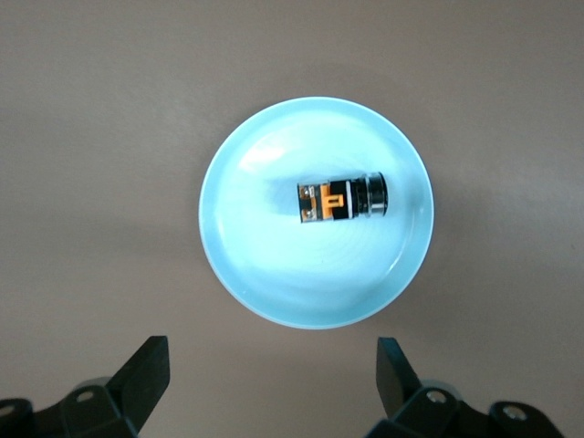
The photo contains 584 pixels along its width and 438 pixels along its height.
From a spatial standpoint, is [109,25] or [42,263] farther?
[42,263]

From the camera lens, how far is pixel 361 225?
0.968 ft

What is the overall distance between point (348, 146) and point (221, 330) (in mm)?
195

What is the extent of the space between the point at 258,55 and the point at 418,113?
0.136m

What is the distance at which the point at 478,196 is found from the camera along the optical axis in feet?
0.963

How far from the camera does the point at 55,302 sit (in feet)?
1.039

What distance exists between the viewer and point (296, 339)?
31.7 cm

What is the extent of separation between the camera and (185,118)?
28.9 cm

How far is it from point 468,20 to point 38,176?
37.4 centimetres

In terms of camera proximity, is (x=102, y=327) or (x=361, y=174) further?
(x=102, y=327)

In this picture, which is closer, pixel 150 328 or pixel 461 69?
pixel 461 69

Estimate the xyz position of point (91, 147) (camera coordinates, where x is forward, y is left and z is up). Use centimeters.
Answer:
(29.5, 17.1, 6.3)

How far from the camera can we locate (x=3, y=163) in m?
0.298

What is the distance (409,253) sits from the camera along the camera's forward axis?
0.955 ft

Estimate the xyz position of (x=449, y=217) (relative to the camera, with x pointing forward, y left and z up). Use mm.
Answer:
(297, -130, 4)

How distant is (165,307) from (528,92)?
0.354 meters

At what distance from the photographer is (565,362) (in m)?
0.313

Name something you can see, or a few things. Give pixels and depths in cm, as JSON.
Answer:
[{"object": "switch", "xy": [344, 198], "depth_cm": 26.0}, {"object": "blue plate", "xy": [237, 265], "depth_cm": 29.9}]
